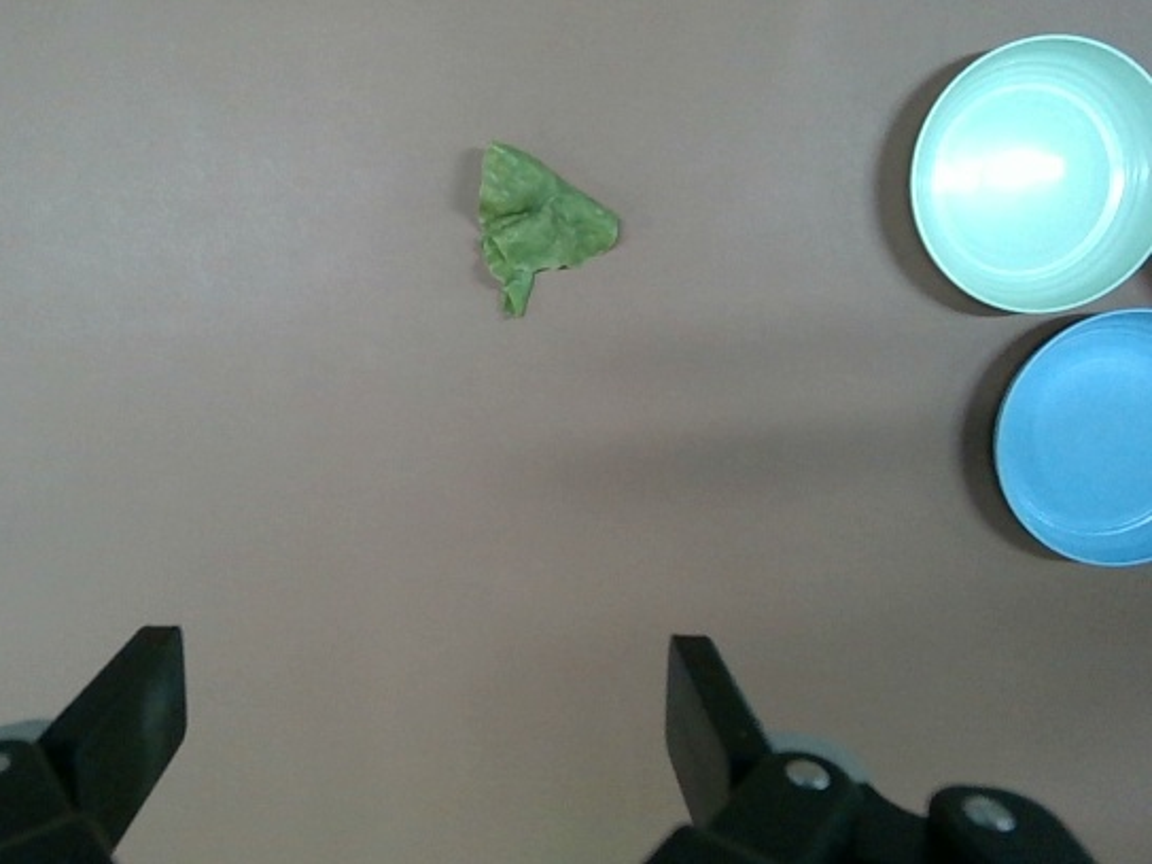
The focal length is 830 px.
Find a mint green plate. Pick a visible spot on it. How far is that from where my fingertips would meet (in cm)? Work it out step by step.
Where the fingertips would meet: pixel (428, 674), depth ≈ 16.4 cm
Mint green plate: pixel (1032, 164), depth ≈ 60.7 cm
Forward = object depth - fingertip depth = 60.7 - 16.4 = 44.3 cm
Right of the fingertips ≈ 42.2 cm
Down from the fingertips ≈ -21.0 cm
Total distance = √(forward² + right² + down²) = √(44.3² + 42.2² + (-21.0)²) = 64.7 cm
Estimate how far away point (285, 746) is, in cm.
65.4
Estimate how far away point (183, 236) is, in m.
0.610
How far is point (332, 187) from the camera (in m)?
0.608
